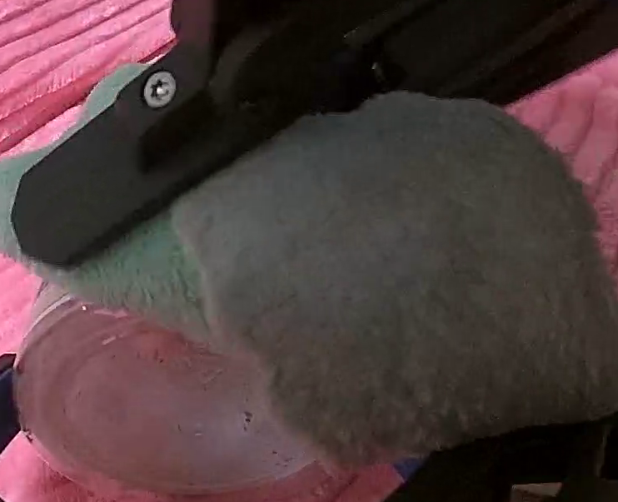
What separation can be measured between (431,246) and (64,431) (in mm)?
84

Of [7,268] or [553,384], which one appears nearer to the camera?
[553,384]

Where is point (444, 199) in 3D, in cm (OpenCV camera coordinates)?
(2.0, -0.7, 9.2)

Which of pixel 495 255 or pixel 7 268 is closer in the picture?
pixel 495 255

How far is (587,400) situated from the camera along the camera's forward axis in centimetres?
8.9

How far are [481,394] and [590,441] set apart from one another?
1.9cm

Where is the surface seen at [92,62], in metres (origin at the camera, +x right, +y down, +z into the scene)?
(-0.166, -0.147, 0.448)

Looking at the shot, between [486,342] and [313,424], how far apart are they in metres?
0.03

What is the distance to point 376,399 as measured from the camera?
92 mm

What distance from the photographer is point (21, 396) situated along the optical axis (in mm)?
116

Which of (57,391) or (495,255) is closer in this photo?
(495,255)

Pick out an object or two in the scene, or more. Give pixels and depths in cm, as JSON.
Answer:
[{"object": "cloth", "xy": [403, 292], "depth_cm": 9.1}]

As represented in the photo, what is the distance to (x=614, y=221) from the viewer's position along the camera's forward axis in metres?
0.20

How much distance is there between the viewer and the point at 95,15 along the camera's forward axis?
17.93 inches

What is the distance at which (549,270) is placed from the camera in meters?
0.09

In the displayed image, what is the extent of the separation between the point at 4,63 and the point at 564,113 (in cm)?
36.7

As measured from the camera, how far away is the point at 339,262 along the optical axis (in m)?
0.09

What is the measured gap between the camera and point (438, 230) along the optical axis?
0.09 metres
